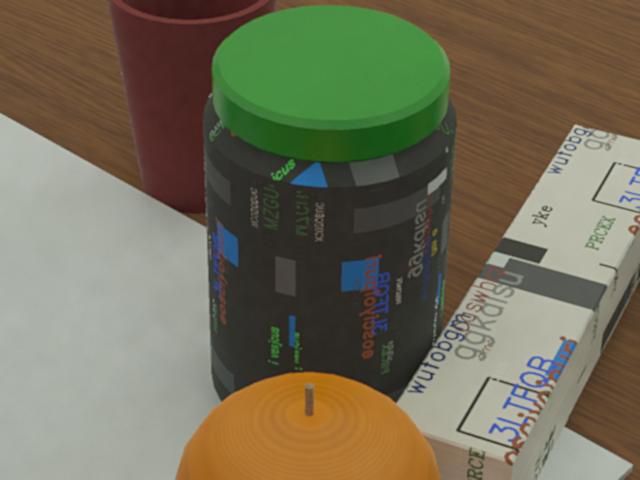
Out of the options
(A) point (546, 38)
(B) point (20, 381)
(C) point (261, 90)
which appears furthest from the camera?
(A) point (546, 38)

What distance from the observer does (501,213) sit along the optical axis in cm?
69.4

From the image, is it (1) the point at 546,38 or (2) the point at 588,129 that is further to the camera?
(1) the point at 546,38

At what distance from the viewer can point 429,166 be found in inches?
20.52

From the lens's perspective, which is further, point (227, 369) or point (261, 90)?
point (227, 369)

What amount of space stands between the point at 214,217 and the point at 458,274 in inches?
5.78

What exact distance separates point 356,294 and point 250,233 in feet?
0.124

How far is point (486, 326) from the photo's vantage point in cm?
57.5

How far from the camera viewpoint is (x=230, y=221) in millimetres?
534

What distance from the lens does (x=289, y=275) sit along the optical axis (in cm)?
53.1

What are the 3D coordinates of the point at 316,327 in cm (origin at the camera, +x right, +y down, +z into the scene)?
(-0.1, 2.7, 54.1)

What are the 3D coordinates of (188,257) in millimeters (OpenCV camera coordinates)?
(-50, 7, 663)

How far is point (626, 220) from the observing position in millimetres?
625

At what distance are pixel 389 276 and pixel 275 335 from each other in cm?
4.2

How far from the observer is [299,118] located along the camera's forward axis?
0.502m

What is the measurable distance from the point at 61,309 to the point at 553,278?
0.180 m

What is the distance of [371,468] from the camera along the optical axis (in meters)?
0.474

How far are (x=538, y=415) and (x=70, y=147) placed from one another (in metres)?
0.271

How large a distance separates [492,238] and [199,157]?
11.9 centimetres

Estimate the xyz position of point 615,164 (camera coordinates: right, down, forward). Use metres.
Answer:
(0.112, -0.029, 0.654)

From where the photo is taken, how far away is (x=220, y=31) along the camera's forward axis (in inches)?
24.94

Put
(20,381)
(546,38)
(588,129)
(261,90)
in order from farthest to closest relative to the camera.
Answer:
(546,38)
(588,129)
(20,381)
(261,90)

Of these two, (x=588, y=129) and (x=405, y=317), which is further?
(x=588, y=129)
